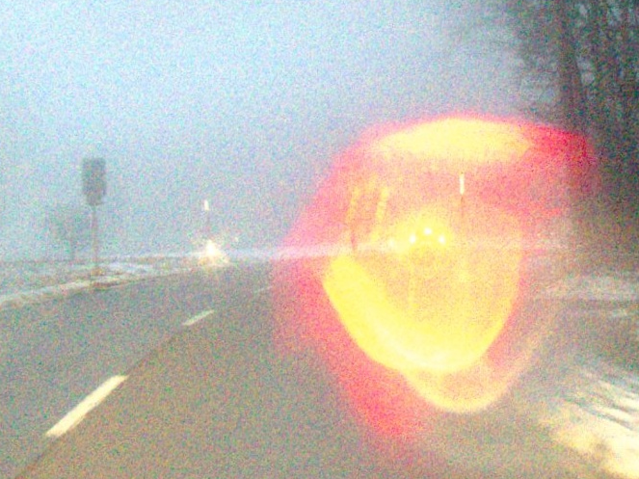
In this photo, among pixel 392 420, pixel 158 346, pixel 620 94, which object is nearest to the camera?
pixel 392 420

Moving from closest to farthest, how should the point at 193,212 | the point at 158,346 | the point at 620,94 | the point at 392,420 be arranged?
1. the point at 392,420
2. the point at 158,346
3. the point at 620,94
4. the point at 193,212

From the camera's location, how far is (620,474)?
9.77 metres

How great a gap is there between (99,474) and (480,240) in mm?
17218

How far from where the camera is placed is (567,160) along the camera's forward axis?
39.9 m

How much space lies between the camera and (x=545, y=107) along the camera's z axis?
41.9m

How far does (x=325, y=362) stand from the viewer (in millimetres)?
17153

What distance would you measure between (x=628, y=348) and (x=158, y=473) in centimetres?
1085

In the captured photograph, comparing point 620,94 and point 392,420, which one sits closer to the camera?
point 392,420

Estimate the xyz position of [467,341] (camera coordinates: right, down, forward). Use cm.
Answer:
(184, 121, 1949)

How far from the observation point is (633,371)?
53.0ft

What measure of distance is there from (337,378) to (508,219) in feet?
36.1

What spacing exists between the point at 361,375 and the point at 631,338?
673 centimetres

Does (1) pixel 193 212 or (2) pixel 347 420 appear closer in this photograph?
(2) pixel 347 420

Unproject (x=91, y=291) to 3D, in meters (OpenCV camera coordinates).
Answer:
(-4.96, 1.09, 33.71)

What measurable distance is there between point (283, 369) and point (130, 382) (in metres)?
1.90

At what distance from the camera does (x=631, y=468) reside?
9620 mm

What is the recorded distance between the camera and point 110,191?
38.9 meters

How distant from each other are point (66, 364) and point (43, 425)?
16.4 ft

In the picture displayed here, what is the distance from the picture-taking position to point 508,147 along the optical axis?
85.9ft

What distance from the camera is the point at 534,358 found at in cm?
1615

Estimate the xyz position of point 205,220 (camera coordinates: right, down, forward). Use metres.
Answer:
(-4.03, -0.65, 54.88)

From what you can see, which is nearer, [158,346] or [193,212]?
[158,346]
